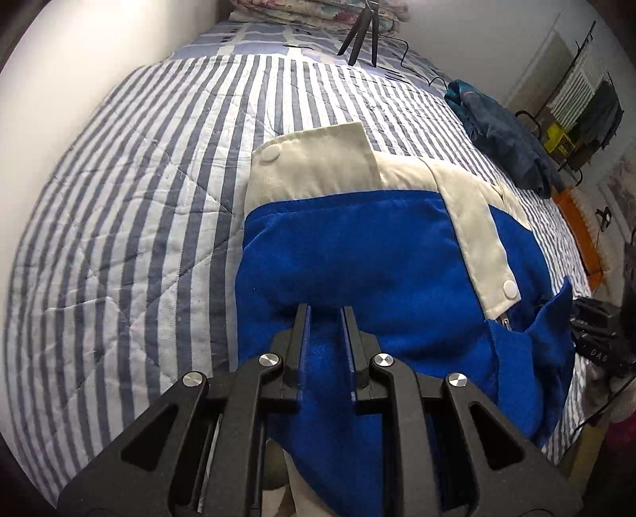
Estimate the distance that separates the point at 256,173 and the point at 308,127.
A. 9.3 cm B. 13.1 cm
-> B
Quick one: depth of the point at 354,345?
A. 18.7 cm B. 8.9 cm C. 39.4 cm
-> B
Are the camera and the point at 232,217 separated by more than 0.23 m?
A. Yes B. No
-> B
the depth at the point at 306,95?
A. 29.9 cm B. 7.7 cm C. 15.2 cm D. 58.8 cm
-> A
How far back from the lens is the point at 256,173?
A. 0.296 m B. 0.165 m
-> B
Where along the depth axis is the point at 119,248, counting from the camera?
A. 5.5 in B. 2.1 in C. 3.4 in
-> A
